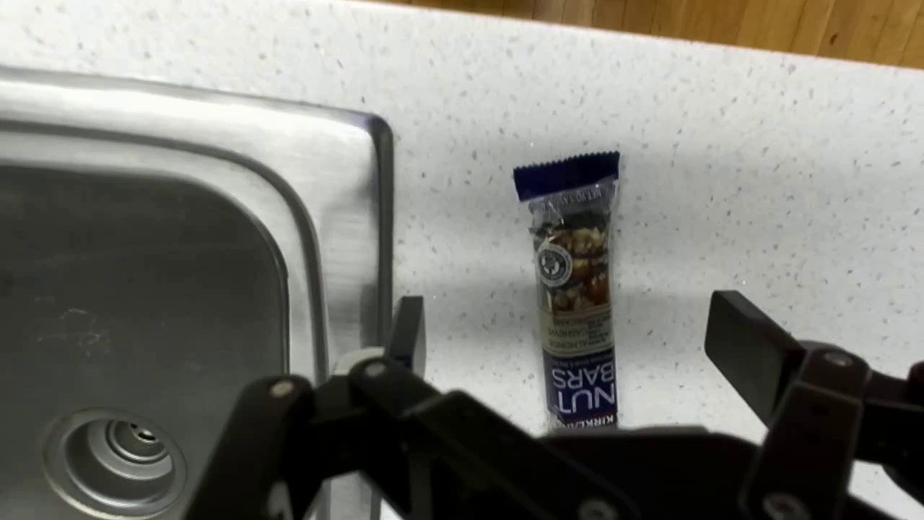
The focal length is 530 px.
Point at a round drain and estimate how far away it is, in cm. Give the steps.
Position in the image: (113, 457)
Opposite edges: (44, 461), (185, 466)
Size in pixels = √((185 − 44)² + (466 − 461)²) = 141 px
Real size ≈ 11.7 cm
Depth = focal length × real size ÷ size in pixels = 530 × 11.7 ÷ 141 = 44.0 cm
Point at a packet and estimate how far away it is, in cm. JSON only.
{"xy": [566, 188], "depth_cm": 23.4}
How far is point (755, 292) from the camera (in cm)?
26.3
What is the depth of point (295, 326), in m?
0.260
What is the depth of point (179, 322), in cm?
39.3
